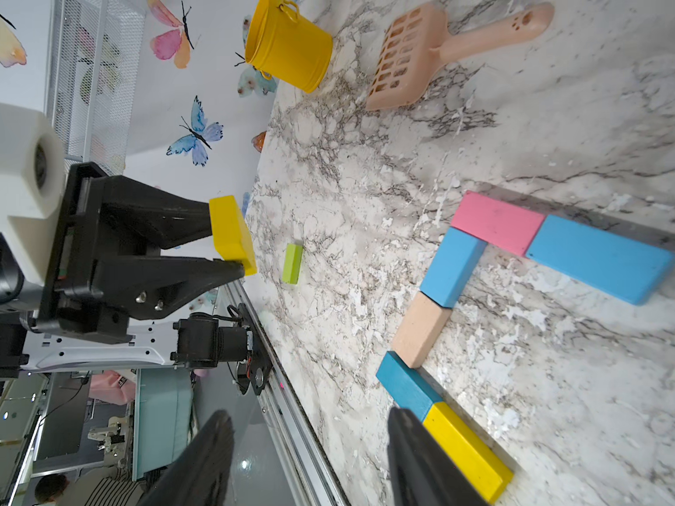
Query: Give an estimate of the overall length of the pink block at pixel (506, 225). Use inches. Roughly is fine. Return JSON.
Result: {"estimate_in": 2}
